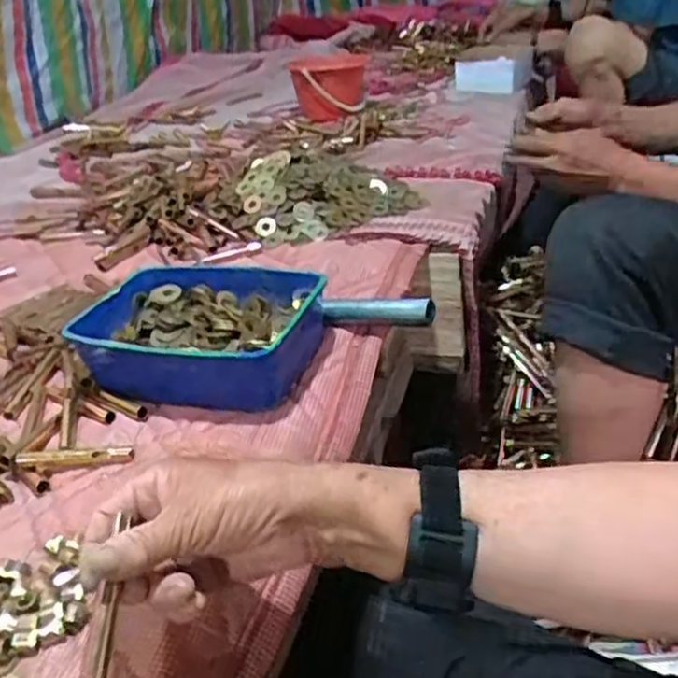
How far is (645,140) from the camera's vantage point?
1208mm

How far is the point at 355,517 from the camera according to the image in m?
0.381

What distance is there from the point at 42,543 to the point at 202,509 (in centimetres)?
17.5

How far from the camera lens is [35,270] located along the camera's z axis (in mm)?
883

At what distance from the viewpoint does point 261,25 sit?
2364 mm

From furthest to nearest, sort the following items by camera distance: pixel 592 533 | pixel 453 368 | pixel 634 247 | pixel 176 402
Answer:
pixel 453 368 > pixel 634 247 > pixel 176 402 > pixel 592 533

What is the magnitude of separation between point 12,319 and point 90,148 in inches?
29.83

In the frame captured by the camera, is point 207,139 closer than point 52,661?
No

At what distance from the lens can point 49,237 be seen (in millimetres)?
981

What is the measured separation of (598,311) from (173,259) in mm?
488

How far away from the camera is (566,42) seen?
1.822 metres

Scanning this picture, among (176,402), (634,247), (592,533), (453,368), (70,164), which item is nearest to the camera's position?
(592,533)

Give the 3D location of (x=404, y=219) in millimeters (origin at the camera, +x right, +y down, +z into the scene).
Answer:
(84, -152, 905)

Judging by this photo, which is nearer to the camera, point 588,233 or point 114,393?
point 114,393

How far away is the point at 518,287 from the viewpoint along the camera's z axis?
116.1 cm

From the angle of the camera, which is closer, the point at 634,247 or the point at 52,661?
the point at 52,661

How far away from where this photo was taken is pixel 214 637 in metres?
0.420

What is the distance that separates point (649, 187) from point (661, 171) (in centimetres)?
2.9

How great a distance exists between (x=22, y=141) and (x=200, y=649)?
4.425ft

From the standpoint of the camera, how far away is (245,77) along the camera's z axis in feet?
5.839

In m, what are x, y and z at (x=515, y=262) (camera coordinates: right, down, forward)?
(0.289, -0.124, 1.156)

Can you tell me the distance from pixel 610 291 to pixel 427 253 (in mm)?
207

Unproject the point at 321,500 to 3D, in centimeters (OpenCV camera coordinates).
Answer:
(-0.9, 8.7, 38.1)
